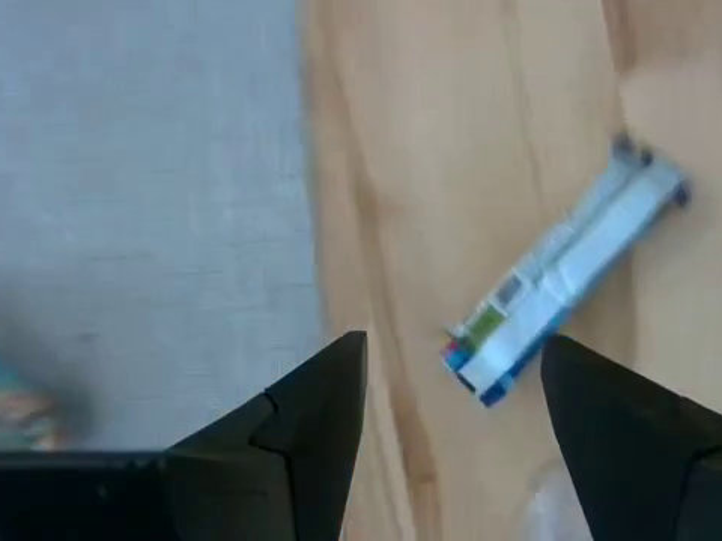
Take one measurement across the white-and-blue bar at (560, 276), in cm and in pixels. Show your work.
True span ≈ 14.8 cm
Opposite edges: (466, 387), (662, 157)
Span in the image = √((662 - 466)² + (387 - 157)²) = 302 px
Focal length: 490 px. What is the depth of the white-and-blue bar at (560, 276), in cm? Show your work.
Depth = focal length · true span / span in the image = 490 · 14.8 / 302 = 24.0 cm
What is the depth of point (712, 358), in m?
0.234
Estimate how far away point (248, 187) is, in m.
0.274
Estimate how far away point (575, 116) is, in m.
0.244
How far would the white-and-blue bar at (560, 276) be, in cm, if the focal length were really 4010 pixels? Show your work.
Depth = focal length · true span / span in the image = 4010 · 14.8 / 302 = 196.5 cm
